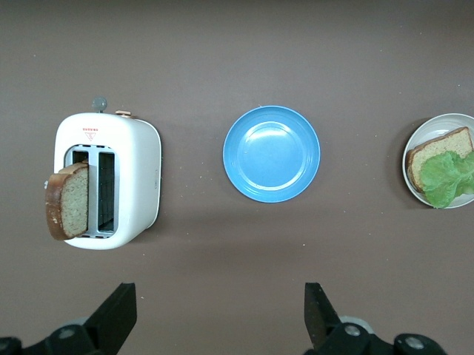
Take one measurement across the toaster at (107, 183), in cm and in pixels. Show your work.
Actual size ≈ 21.7 cm
Edge pixels: (107, 113), (107, 248)
Apparent size = 248 − 113 = 135 px
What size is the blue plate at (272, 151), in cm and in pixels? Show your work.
Actual size ≈ 19.7 cm
Edge pixels: (271, 106), (271, 202)
Apparent size = 202 − 106 = 96 px
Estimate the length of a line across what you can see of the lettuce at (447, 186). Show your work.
Actual size ≈ 11.2 cm
Edge pixels: (447, 151), (447, 206)
Apparent size = 206 − 151 = 55 px
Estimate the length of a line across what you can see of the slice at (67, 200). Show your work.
Actual size ≈ 10.3 cm
Edge pixels: (67, 167), (67, 239)
Apparent size = 239 − 167 = 72 px
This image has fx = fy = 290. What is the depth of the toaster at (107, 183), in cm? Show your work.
Distance = focal length × actual size / apparent size = 290 × 21.7 / 135 = 46.6 cm
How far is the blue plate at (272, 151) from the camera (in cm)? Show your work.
Distance = focal length × actual size / apparent size = 290 × 19.7 / 96 = 59.5 cm
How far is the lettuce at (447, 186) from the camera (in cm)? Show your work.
Distance = focal length × actual size / apparent size = 290 × 11.2 / 55 = 59.1 cm
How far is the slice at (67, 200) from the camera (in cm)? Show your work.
Distance = focal length × actual size / apparent size = 290 × 10.3 / 72 = 41.5 cm
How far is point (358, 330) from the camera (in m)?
0.10
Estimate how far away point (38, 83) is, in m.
0.59
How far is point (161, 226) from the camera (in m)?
0.62
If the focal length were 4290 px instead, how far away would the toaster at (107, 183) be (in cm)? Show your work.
Distance = focal length × actual size / apparent size = 4290 × 21.7 / 135 = 689.6 cm
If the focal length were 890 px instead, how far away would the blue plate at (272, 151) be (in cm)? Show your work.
Distance = focal length × actual size / apparent size = 890 × 19.7 / 96 = 182.6 cm
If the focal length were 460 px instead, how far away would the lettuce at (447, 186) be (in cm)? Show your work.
Distance = focal length × actual size / apparent size = 460 × 11.2 / 55 = 93.7 cm
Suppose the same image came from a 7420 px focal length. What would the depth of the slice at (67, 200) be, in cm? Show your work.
Distance = focal length × actual size / apparent size = 7420 × 10.3 / 72 = 1061.5 cm
